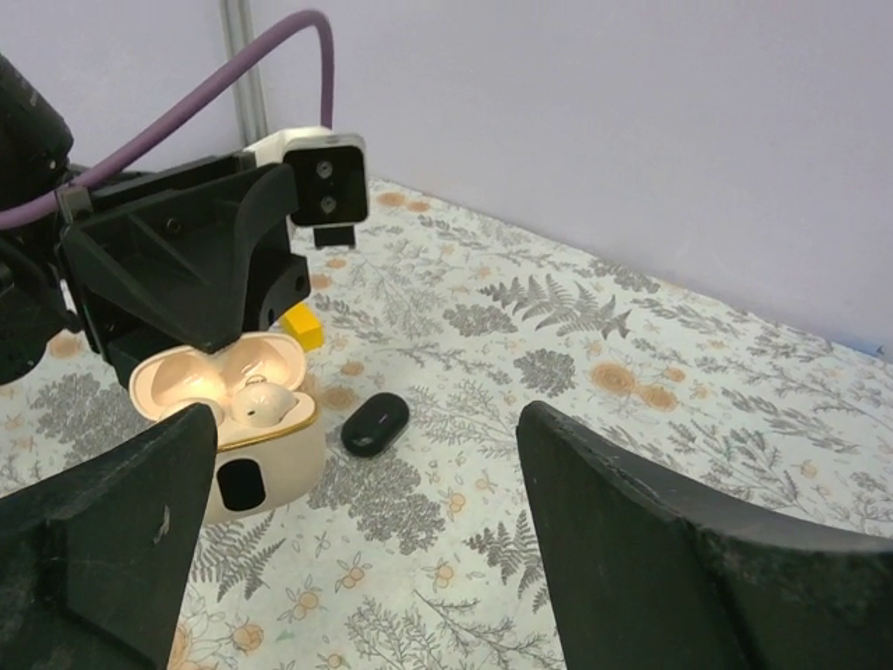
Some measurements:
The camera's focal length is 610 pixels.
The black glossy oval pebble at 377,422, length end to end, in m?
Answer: approximately 0.065 meters
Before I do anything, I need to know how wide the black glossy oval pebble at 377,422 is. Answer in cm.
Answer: approximately 3.9 centimeters
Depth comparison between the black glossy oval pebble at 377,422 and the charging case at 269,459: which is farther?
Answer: the black glossy oval pebble
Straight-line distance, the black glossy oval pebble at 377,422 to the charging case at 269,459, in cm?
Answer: approximately 31.6 centimeters
